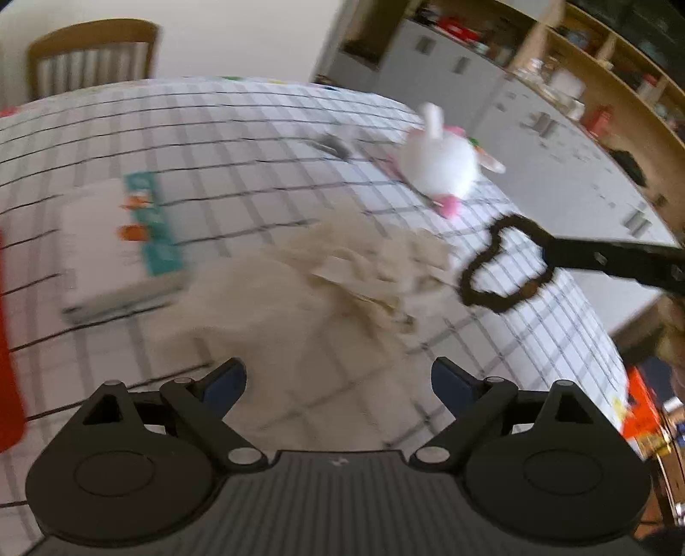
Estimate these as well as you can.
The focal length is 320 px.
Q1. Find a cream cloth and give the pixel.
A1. (299, 291)

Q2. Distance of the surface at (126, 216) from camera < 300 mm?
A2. yep

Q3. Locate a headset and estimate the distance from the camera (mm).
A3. not in view

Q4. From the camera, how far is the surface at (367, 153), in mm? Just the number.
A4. 406

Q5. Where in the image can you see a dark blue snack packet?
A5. no dark blue snack packet visible

